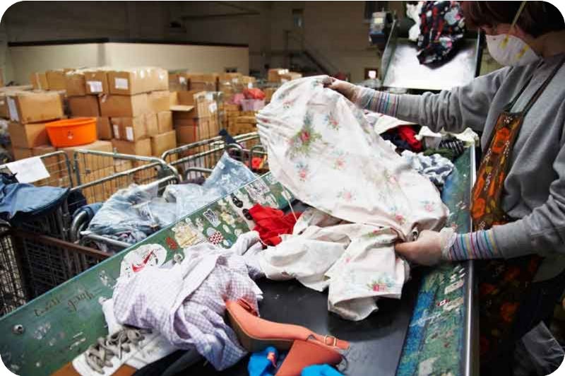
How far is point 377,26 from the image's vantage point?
3.67 m

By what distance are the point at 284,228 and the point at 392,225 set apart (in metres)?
0.50

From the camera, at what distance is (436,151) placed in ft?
8.09

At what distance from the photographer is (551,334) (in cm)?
180

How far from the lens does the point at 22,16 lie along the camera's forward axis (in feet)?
27.7

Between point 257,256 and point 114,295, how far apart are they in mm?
493

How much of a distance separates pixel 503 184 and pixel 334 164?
0.66 m

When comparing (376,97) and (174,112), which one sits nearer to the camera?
(376,97)

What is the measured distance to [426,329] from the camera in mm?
1039

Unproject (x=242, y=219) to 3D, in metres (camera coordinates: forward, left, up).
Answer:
(1.71, 0.18, -0.14)

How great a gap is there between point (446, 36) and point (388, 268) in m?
3.09

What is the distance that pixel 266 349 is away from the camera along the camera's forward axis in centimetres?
98

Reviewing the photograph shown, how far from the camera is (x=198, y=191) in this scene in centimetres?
209

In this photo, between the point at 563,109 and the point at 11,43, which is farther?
the point at 11,43

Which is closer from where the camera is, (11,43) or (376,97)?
(376,97)

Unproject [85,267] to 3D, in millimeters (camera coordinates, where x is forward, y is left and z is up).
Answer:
(1634, 867, -349)

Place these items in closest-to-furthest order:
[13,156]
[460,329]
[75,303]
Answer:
[460,329], [75,303], [13,156]

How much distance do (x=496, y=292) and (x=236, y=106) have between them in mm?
5970

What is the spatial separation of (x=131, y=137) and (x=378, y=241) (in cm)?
444

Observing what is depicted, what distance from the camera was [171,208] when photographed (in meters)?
1.95

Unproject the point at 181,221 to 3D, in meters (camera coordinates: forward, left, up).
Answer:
(1.48, 0.40, -0.13)

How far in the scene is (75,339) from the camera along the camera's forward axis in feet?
3.44

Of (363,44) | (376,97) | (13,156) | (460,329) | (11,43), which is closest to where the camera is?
(460,329)
